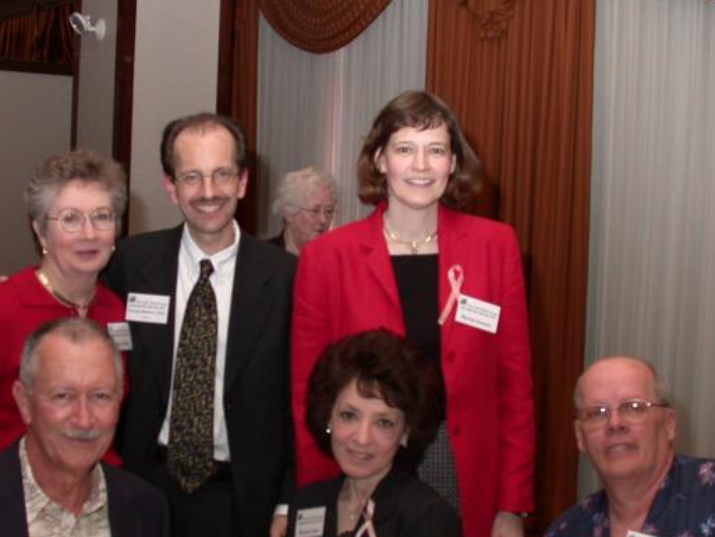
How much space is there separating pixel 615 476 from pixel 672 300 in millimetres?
3518

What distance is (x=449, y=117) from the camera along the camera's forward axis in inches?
121

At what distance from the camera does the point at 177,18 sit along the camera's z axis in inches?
253

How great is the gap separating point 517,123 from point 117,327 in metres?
4.06

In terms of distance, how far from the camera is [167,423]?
2973 millimetres

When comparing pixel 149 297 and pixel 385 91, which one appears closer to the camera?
pixel 149 297

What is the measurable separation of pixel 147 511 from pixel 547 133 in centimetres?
437

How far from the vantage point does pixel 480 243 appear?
3.08 meters

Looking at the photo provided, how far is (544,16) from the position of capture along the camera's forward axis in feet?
21.4

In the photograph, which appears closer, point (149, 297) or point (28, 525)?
point (28, 525)

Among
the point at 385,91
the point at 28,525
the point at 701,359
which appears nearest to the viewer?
the point at 28,525

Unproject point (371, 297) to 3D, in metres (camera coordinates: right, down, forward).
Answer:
(0.03, 0.07, 3.04)

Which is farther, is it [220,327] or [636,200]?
[636,200]

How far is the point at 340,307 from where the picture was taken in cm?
305

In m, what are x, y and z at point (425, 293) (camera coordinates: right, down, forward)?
(0.16, 0.06, 3.06)

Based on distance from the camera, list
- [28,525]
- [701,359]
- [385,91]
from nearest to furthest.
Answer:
1. [28,525]
2. [701,359]
3. [385,91]

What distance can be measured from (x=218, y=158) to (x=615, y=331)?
3.68 metres

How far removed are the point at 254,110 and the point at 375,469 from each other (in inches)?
249

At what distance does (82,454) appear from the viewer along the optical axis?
2.33m

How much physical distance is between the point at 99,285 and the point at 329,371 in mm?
622

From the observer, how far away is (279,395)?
9.99 feet

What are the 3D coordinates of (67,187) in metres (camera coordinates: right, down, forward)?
(-0.61, -0.17, 2.77)

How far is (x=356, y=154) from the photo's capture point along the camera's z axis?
803 centimetres
